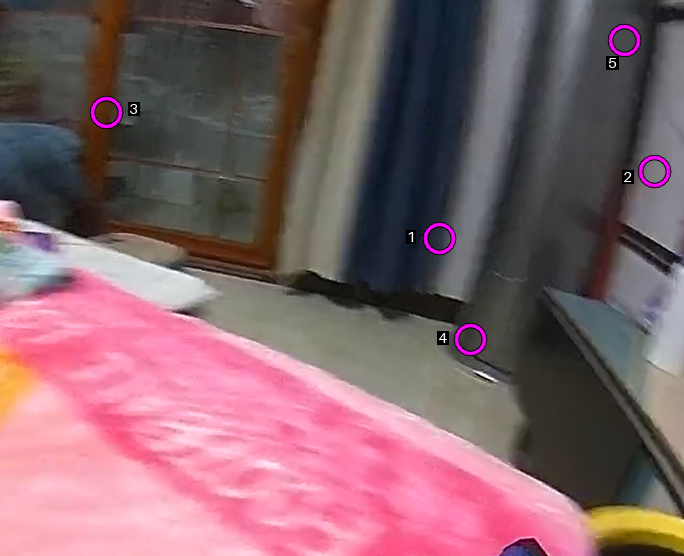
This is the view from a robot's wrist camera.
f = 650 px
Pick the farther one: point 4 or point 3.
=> Point 3
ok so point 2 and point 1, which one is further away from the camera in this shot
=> Point 1
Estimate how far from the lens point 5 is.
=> Roughly 1.86 m
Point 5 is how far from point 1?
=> Roughly 1.00 m
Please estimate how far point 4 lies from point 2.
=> Roughly 0.84 m
